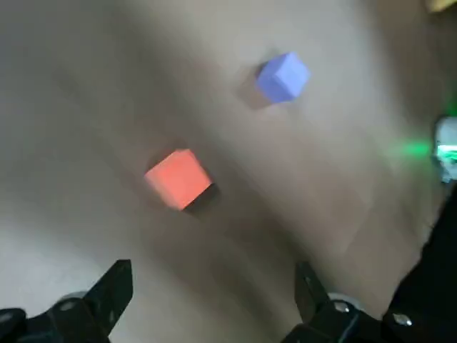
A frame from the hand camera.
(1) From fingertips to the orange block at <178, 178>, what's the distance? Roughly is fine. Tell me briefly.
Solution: Around 24 cm, I'd say.
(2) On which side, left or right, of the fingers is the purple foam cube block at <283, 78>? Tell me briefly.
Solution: Pretty sure it's right.
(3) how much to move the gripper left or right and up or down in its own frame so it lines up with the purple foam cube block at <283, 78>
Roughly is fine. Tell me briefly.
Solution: Go 9 cm right and 17 cm up.
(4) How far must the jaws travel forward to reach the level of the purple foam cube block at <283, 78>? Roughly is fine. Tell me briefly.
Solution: About 34 cm, forward only.
